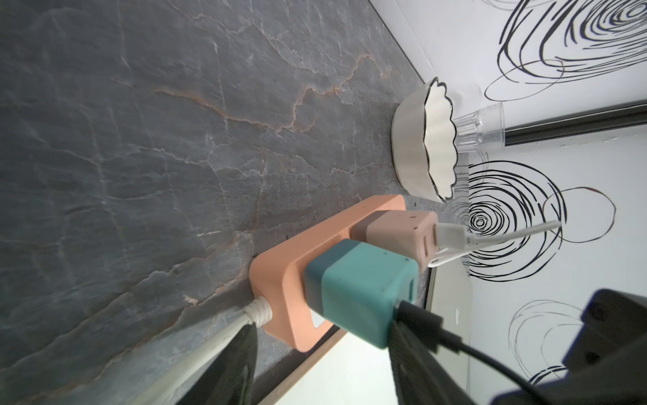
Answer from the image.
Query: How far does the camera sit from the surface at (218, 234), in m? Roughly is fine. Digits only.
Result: 0.12
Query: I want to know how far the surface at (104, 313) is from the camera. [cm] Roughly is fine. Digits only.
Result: 9
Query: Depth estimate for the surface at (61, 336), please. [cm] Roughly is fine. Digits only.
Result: 8
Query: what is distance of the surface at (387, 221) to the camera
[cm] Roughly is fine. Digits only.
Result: 15
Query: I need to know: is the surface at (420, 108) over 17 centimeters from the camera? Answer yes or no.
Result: yes
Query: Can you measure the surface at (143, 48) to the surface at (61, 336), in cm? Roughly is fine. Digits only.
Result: 11
